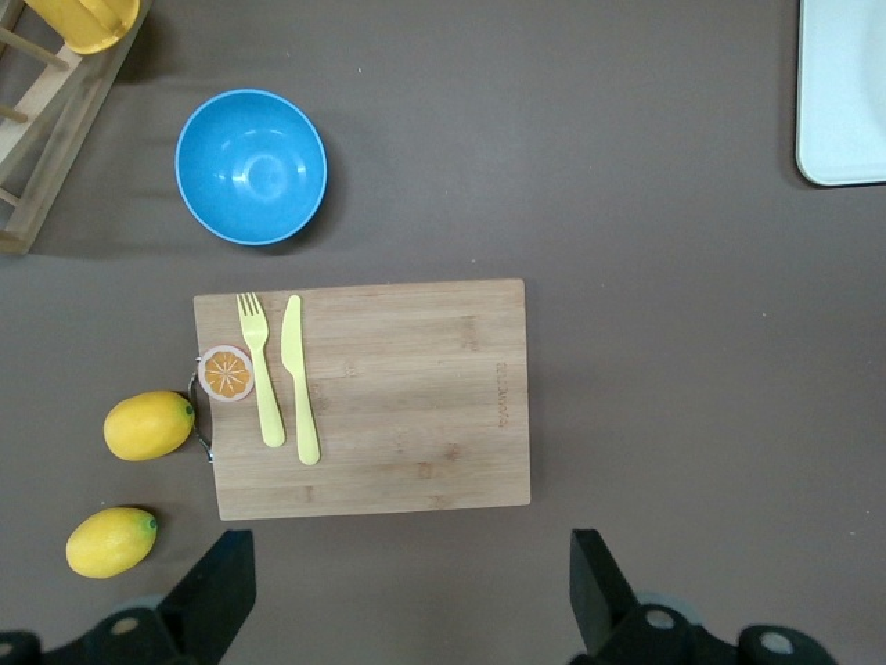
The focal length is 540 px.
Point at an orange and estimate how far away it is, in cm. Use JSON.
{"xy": [226, 377], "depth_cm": 54.0}
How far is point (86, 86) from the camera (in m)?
0.491
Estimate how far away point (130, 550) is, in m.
0.530
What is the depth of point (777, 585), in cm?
59.9
